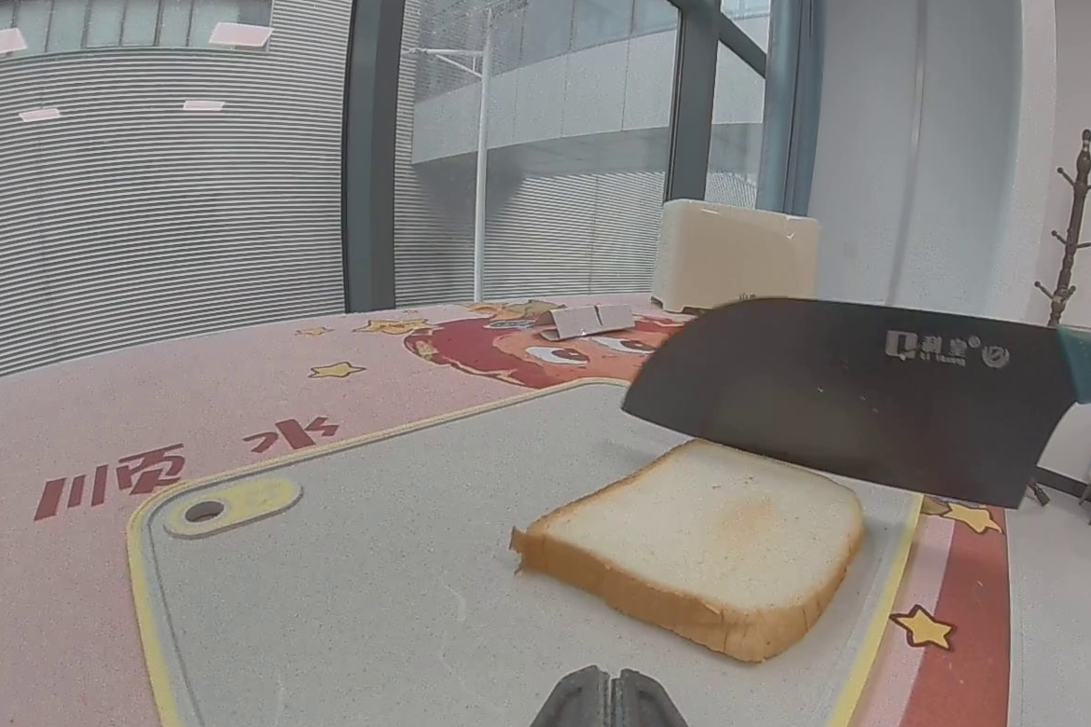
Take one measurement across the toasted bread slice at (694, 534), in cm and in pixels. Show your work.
Real size ≈ 7.4 cm
Edges: (591, 493), (836, 591)
Size in pixels = sqrt((836 - 591)^2 + (591 - 493)^2) = 264 px
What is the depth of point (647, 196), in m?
1.899
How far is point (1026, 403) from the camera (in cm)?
12.7
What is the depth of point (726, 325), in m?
0.172
